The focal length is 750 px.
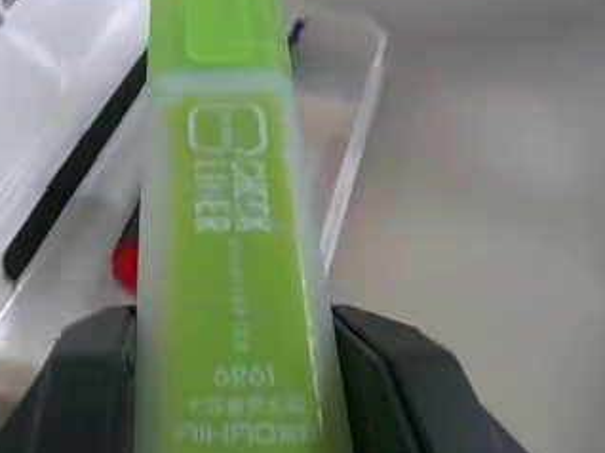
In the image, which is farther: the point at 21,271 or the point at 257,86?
the point at 21,271

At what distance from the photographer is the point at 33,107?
0.225 metres

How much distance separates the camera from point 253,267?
0.304ft

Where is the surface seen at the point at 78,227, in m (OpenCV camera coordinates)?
(-0.067, 0.000, 0.218)

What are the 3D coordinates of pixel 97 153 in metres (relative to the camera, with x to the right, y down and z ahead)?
(-0.065, -0.024, 0.235)

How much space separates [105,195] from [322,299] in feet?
0.501

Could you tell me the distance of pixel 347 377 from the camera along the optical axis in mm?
85

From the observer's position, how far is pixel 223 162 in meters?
0.105

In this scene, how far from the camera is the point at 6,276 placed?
196 millimetres

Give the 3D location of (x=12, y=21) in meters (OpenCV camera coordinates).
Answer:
(-0.089, -0.063, 0.224)

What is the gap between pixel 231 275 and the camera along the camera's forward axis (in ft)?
0.301

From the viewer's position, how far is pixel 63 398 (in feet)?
0.228

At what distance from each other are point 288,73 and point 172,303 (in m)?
0.050

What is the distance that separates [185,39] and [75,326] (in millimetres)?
56

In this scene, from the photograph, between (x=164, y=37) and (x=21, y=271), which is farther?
(x=21, y=271)

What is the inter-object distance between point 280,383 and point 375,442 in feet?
0.042

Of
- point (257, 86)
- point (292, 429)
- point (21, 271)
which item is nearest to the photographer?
point (292, 429)

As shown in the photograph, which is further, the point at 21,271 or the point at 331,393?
the point at 21,271

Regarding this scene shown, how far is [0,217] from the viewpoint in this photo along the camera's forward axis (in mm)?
204

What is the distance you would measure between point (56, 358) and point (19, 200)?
14.6cm

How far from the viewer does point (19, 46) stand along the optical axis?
0.737 ft

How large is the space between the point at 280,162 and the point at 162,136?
0.71 inches

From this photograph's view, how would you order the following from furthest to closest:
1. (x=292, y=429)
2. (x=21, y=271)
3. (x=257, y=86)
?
(x=21, y=271) → (x=257, y=86) → (x=292, y=429)
